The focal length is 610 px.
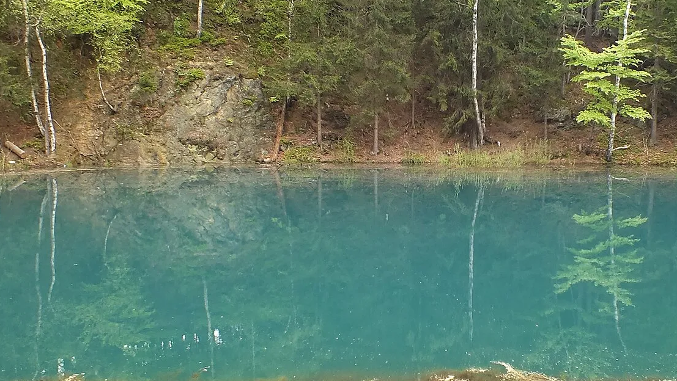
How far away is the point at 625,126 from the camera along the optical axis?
29.9 metres

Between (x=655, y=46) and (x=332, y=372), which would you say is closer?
(x=332, y=372)

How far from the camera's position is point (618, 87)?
26901 mm

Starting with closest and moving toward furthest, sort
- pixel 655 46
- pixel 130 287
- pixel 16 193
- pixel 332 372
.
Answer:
pixel 332 372
pixel 130 287
pixel 16 193
pixel 655 46

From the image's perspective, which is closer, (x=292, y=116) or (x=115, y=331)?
(x=115, y=331)

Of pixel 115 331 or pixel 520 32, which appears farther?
pixel 520 32

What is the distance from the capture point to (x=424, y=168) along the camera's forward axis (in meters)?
28.3

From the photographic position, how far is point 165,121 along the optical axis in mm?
29072

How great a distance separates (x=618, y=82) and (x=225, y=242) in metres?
19.9

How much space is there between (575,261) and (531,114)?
19.1 m

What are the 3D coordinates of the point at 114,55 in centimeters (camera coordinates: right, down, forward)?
(-920, -570, 2822)

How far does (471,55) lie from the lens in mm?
29151

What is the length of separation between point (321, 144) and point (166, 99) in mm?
7124

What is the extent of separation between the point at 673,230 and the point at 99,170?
22061 mm

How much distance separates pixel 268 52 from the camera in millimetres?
31401

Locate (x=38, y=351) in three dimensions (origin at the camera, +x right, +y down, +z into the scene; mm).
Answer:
(-4138, 2291, 9530)

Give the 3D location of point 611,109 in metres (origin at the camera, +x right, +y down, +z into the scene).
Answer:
(12.97, -3.89, 27.59)

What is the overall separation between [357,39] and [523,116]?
9.56 metres

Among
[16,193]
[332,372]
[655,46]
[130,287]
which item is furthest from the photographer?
[655,46]

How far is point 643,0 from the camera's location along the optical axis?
1054 inches

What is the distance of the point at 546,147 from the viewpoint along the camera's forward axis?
28673 mm

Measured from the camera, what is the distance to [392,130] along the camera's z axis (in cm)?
3107

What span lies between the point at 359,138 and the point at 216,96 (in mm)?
6862
